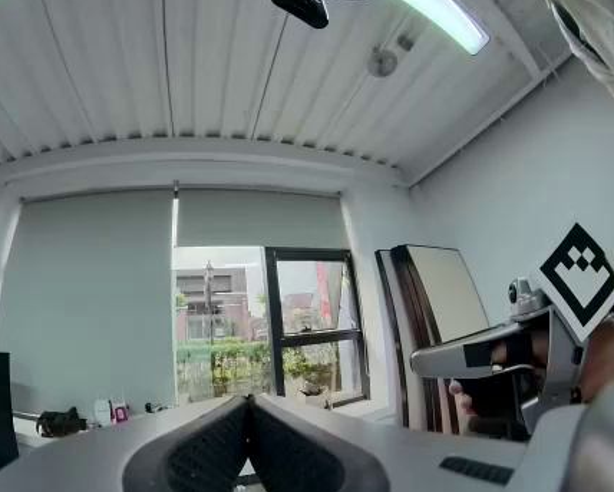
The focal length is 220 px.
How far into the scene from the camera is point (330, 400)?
5.552ft

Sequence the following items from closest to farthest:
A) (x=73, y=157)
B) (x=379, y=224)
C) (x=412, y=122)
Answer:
(x=73, y=157) → (x=412, y=122) → (x=379, y=224)

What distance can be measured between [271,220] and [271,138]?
811mm

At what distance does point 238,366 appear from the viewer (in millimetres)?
1540

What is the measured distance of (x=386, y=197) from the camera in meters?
2.829

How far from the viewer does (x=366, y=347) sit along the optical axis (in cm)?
201.5

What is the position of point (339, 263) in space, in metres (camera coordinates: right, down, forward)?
(0.341, 0.176, 2.340)

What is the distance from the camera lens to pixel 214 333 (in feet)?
5.147

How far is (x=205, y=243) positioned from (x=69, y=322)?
4.570ft

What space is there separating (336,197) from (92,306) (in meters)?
2.742

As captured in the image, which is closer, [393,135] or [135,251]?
[135,251]

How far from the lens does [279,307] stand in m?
1.882

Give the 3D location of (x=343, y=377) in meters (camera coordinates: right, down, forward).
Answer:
(0.408, 1.237, 1.880)

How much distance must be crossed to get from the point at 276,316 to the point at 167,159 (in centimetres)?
176.7

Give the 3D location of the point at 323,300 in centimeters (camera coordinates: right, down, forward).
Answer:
(17.2, 52.5, 211.3)

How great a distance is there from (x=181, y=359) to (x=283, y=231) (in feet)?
4.960

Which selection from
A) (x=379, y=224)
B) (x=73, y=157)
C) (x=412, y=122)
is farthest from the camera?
(x=379, y=224)

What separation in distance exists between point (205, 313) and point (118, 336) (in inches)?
29.80

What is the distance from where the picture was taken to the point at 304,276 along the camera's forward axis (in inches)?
83.55

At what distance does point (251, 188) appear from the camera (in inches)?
85.94

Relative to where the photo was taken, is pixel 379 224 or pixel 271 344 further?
pixel 379 224

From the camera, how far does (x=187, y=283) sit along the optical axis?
1639mm

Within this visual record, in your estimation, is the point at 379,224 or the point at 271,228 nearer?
the point at 271,228
